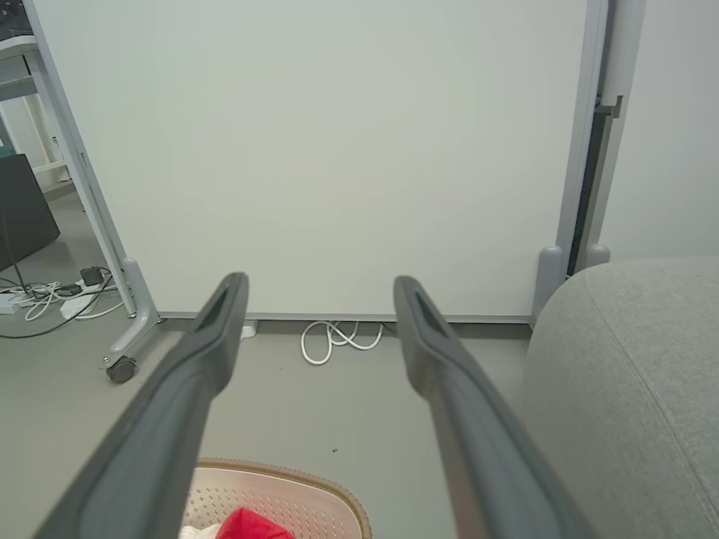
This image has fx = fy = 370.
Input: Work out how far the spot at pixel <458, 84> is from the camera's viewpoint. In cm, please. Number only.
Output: 61.5
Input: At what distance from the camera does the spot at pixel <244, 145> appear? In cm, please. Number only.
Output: 70.2
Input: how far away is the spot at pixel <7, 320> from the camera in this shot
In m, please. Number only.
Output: 1.118
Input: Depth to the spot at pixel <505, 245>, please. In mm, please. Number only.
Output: 744
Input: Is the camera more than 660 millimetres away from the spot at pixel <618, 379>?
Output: no
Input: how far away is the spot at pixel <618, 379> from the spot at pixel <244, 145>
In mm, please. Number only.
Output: 675
